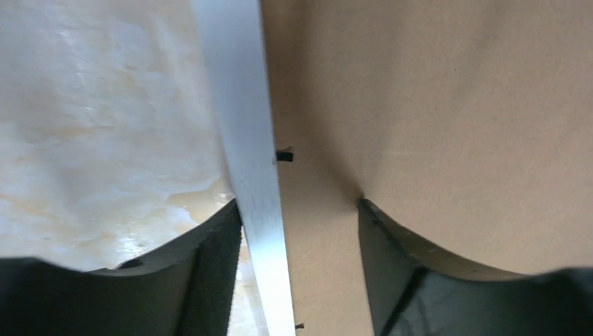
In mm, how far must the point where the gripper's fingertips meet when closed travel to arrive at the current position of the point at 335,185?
20

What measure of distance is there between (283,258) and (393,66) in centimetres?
10.8

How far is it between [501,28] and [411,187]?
79 mm

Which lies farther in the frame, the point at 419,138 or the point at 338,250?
the point at 338,250

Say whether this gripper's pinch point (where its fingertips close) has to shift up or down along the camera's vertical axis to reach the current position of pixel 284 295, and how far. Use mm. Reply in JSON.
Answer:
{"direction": "down", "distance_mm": 58}

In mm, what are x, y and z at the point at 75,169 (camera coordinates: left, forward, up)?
(95, 125, 0)

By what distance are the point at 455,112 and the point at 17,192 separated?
19.3 cm

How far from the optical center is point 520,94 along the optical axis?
142mm

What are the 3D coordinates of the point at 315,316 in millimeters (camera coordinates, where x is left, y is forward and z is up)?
(-10, 213, -105)

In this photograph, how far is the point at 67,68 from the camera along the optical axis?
0.102 m

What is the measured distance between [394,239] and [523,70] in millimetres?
107

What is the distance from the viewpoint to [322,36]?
0.356 feet

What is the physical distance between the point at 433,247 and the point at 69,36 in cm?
13.3

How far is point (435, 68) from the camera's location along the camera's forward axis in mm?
123

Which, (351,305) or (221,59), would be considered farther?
(351,305)

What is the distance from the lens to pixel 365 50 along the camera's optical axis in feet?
0.370

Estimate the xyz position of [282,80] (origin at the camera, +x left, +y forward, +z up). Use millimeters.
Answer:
(7, 115, 33)

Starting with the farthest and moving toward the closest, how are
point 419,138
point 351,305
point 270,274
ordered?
1. point 351,305
2. point 270,274
3. point 419,138

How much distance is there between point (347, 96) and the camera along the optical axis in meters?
0.122

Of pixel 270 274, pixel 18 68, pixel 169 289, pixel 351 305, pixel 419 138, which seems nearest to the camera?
pixel 169 289

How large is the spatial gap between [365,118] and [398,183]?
4.4cm

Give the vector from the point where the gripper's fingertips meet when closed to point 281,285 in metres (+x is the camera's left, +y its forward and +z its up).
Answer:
(0.012, 0.026, -0.049)

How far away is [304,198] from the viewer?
0.478ft

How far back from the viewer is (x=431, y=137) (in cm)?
14.1

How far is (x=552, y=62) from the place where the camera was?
13.8 centimetres

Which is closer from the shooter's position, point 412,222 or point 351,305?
point 412,222

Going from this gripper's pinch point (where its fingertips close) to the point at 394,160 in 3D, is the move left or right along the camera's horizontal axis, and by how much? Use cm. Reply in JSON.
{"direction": "right", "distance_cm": 4.5}
